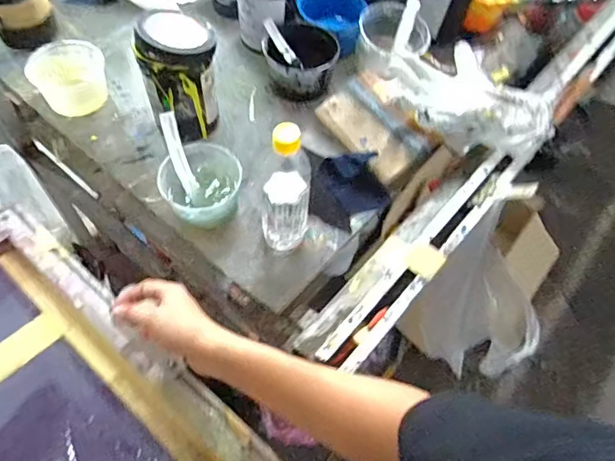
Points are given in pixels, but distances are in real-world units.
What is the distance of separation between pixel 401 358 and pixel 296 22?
1034mm

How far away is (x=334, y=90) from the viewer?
867 millimetres

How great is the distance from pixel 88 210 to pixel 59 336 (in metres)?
0.358

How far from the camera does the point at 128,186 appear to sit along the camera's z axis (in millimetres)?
781

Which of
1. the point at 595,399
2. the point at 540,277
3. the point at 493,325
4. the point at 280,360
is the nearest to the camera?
the point at 280,360

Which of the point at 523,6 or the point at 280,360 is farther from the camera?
the point at 523,6

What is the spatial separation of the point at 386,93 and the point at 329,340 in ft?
1.437

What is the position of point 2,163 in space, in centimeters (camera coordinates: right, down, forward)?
(-78.3, -17.2, 127.2)

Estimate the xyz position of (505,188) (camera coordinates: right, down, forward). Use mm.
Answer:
(299, -64, 752)

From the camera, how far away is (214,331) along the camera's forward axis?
1.627ft

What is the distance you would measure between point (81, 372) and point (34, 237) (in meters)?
0.218

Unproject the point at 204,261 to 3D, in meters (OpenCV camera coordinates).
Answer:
(-0.156, 0.048, 0.752)

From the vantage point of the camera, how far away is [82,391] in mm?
582

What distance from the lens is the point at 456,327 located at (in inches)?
41.20

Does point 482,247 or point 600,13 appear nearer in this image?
point 482,247

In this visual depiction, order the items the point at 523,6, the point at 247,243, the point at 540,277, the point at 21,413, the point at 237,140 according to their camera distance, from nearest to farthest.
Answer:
the point at 21,413
the point at 247,243
the point at 237,140
the point at 523,6
the point at 540,277

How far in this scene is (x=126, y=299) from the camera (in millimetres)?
558

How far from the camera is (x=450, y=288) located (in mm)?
1018

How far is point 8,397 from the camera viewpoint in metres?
0.585

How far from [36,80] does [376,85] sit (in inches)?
21.91

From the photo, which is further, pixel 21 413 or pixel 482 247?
pixel 482 247

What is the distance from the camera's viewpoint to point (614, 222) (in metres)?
1.738

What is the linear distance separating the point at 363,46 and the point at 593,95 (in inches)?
68.73
